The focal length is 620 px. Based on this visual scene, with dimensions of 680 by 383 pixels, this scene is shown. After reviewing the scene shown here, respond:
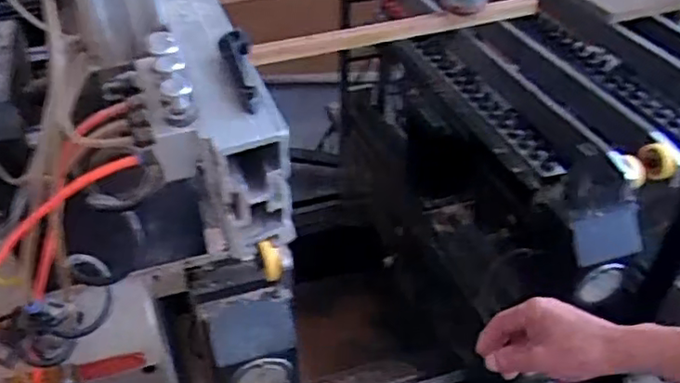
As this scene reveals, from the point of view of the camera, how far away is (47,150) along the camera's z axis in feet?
1.77

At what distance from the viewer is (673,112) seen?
3.866ft

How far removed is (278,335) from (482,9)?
692 millimetres

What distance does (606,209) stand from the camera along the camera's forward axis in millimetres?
942

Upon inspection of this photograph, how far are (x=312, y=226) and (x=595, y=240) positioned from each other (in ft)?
3.21

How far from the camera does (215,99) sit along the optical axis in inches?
17.15

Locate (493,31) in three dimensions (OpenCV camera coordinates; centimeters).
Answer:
(29.4, -31.0, 124.4)

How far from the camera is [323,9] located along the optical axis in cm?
144.5

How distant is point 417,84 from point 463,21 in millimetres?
219

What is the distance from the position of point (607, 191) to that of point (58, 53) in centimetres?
76.4

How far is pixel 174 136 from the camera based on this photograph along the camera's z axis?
16.52 inches

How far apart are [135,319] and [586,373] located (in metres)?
0.52

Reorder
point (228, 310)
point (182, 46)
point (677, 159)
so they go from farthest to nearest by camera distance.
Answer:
point (677, 159)
point (228, 310)
point (182, 46)

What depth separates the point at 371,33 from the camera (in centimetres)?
110.9

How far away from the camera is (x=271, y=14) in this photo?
1.36 metres

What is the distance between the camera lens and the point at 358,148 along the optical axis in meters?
1.82

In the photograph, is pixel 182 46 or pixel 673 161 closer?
pixel 182 46

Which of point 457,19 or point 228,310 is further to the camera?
point 457,19

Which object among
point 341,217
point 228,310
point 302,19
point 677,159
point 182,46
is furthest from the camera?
point 341,217

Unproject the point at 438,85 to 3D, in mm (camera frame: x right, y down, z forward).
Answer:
(196, -212, 1281)

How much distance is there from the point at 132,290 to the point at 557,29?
42.86 inches

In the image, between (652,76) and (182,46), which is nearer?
(182,46)

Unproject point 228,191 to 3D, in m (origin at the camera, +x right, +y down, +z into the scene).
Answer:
(-0.076, 0.000, 0.419)
